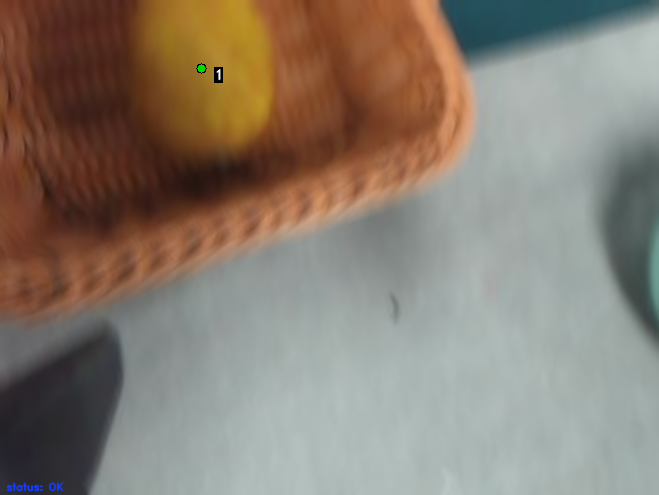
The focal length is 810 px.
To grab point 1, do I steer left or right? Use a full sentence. Compared with the jaws, point 1 is off to the left.
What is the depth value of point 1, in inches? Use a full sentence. In this image, the depth of point 1 is roughly 11.8in.
